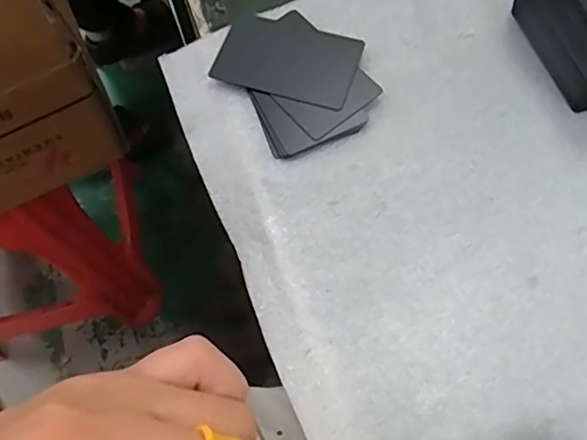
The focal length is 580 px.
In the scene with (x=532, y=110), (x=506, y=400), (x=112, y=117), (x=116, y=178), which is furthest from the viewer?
(x=116, y=178)

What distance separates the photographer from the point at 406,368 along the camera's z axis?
0.280 metres

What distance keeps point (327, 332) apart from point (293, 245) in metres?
0.052

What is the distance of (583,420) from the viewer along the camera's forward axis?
0.268m

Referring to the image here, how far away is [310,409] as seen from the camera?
0.275 metres

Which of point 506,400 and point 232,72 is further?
point 232,72

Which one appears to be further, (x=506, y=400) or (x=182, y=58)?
(x=182, y=58)

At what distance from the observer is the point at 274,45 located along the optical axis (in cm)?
36.3

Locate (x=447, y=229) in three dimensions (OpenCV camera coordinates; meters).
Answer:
(0.083, 0.005, 0.310)

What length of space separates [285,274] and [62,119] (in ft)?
1.374

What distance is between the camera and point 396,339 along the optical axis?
28.7cm

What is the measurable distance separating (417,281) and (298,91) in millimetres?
133

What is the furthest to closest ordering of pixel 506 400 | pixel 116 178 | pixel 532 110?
pixel 116 178 → pixel 532 110 → pixel 506 400

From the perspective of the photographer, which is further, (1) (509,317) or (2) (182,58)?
(2) (182,58)

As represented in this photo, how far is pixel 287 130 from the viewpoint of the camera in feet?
1.100

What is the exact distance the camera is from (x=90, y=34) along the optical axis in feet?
4.088

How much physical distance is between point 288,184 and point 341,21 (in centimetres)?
11.7

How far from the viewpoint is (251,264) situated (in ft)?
1.054

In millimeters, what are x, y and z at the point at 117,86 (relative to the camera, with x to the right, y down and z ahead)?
(-385, -292, 1268)

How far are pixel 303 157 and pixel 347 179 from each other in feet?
0.098

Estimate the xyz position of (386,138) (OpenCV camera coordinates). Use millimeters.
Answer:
(54, -47, 331)

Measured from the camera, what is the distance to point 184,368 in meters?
0.166

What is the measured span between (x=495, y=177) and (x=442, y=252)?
0.183 ft
